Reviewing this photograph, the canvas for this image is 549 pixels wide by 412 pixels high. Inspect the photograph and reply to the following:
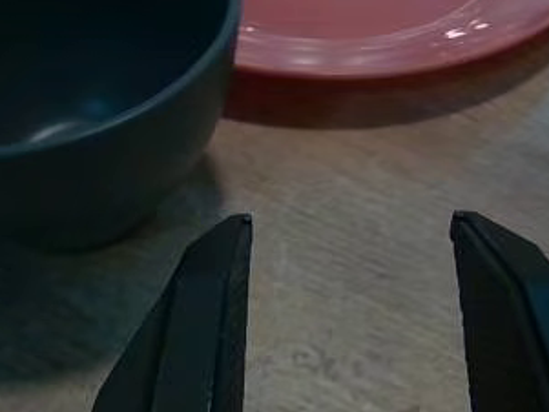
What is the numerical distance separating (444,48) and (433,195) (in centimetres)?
4.7

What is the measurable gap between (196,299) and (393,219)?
5.09 inches

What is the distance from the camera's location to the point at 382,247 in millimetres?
201

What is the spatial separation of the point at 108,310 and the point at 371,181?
0.08m

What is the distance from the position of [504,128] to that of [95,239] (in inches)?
5.06

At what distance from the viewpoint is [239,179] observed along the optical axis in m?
0.22

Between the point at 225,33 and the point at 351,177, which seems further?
the point at 351,177

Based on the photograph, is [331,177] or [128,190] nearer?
[128,190]

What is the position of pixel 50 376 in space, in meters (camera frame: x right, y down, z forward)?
(-0.052, 0.039, 0.177)

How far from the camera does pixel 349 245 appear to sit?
0.20 meters

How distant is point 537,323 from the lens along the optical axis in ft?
0.27

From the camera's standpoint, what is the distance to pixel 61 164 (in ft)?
0.46

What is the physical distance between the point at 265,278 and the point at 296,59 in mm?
69

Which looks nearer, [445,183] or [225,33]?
[225,33]

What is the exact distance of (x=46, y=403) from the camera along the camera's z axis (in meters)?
0.17

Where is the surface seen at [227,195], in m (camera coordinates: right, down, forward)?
(-0.014, -0.003, 0.212)

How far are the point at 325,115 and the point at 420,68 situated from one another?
0.03m

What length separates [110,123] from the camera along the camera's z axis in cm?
13.9

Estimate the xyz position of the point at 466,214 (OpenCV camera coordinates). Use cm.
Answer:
(2.7, 0.1, 10.5)

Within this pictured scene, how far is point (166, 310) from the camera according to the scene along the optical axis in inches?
3.34

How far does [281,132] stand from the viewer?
8.97 inches
